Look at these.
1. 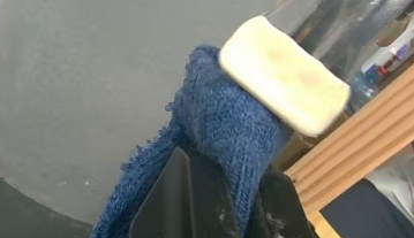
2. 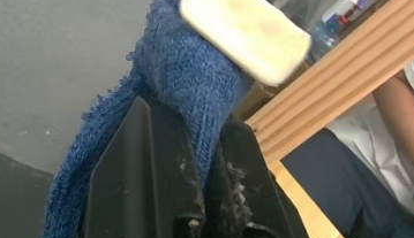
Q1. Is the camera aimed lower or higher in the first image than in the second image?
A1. higher

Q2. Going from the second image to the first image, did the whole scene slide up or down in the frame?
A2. down

